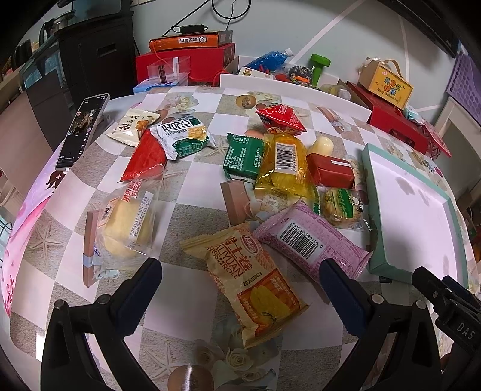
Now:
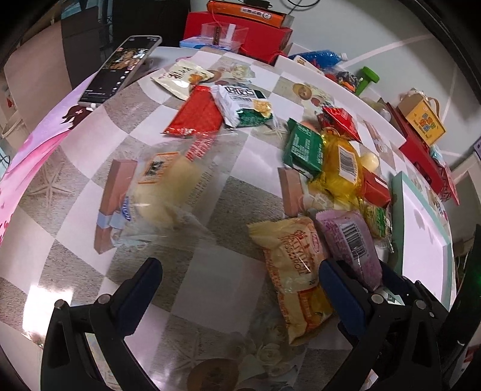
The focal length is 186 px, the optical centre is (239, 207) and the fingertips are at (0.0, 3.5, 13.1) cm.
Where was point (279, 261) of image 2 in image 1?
[215, 268]
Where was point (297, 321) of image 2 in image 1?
[249, 324]
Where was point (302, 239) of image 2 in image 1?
[229, 244]
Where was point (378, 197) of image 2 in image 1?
[338, 179]
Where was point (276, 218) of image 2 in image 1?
[222, 230]
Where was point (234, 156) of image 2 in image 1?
[179, 185]
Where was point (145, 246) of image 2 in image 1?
[117, 275]
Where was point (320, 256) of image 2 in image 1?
[259, 256]
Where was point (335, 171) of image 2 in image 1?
[273, 169]
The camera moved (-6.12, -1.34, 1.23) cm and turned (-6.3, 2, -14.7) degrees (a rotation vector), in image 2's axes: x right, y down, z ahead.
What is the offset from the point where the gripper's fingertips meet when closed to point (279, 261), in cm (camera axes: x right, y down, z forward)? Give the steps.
Same point in image 1: (215, 268)
Lens distortion: small
Without the rotation = (215, 268) rotated by (6.3, -2, 14.7) degrees = (197, 238)
Shift in x = 197 − 279 = -82 px
Pixels from centre = 197 − 239 = -42 px
Depth = (focal length × move right − pixels from centre × move ahead) ÷ shift = (186 × (-6.12) − (-42) × 1.23) ÷ (-82) = (-1138.32 − (-51.66)) ÷ (-82) = -1086.66 ÷ (-82) = 13.3 cm
Right of the camera ≈ 2.9 cm
Down from the camera ≈ 4.1 cm
From the fingertips = (right, down, depth) − fingertips = (2.9, 4.1, 13.3) − (0.0, 3.5, 13.1) = (2.9, 0.6, 0.2) cm
Is that point where the fingertips would close? maybe
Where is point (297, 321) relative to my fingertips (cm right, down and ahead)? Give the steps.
Same point in image 1: (249, 324)
Lens distortion: too large to triangulate
Depth ≈ 11.2 cm
Right of the camera ≈ 4.2 cm
Down from the camera ≈ 8.3 cm
From the fingertips = (right, down, depth) − fingertips = (4.2, 8.3, 11.2) − (0.0, 3.5, 13.1) = (4.2, 4.8, -1.9) cm
Is that point where the fingertips would close? no
